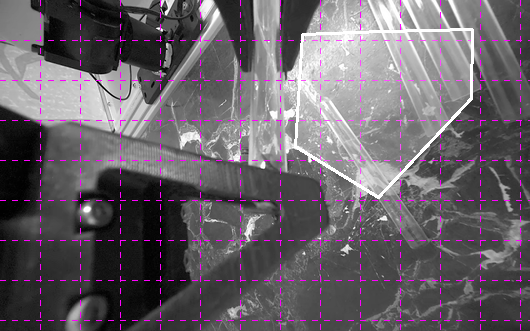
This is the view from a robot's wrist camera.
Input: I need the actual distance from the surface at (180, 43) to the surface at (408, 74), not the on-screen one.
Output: about 31.4 centimeters
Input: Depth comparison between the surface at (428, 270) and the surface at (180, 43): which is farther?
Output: the surface at (180, 43)
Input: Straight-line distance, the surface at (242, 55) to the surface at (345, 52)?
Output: about 14.4 centimeters
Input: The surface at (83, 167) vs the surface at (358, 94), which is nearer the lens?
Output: the surface at (83, 167)
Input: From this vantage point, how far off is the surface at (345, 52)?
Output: about 18.0 centimeters
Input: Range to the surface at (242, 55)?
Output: about 8.0 centimeters
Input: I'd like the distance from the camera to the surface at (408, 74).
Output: about 15.5 centimeters
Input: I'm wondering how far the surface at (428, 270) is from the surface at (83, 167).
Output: about 23.6 centimeters
